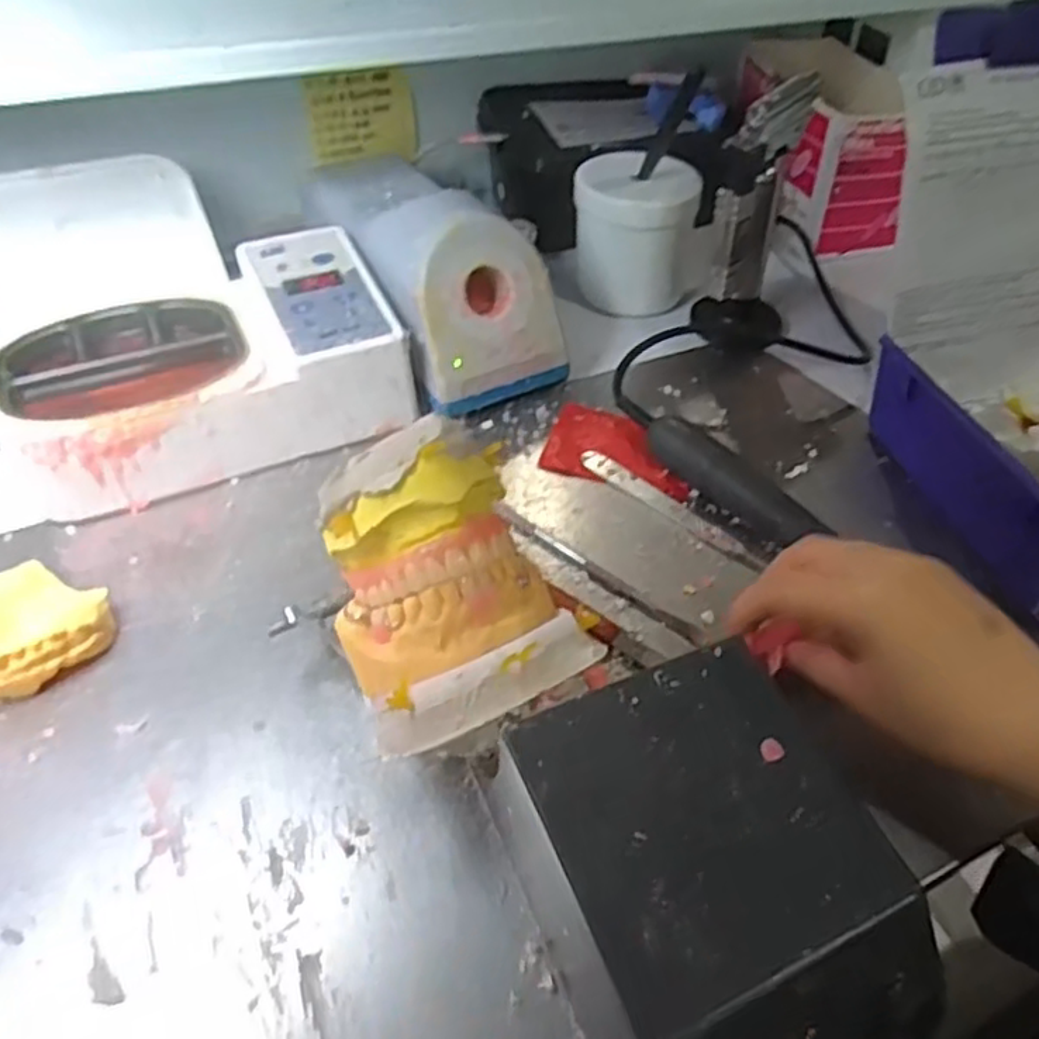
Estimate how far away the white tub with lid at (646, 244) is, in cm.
54.0
